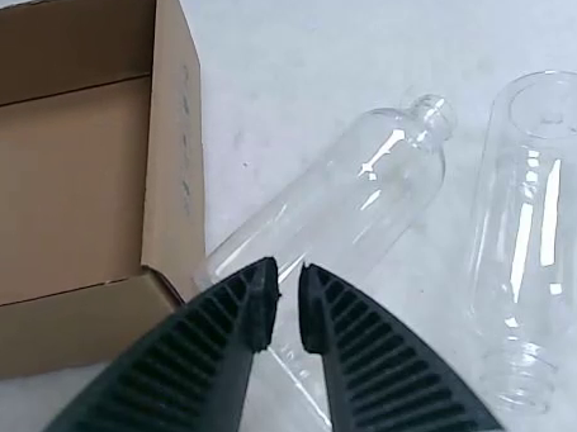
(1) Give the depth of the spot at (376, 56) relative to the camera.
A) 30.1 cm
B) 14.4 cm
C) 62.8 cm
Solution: A)
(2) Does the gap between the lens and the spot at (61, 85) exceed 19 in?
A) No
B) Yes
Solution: A)
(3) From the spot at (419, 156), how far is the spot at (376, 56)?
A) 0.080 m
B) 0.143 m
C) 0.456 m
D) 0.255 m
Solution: A)
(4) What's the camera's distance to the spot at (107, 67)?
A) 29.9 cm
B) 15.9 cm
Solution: A)
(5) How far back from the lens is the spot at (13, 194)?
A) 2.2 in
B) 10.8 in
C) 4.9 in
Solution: B)
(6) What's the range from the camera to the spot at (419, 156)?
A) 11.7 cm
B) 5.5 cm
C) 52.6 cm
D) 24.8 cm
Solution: D)
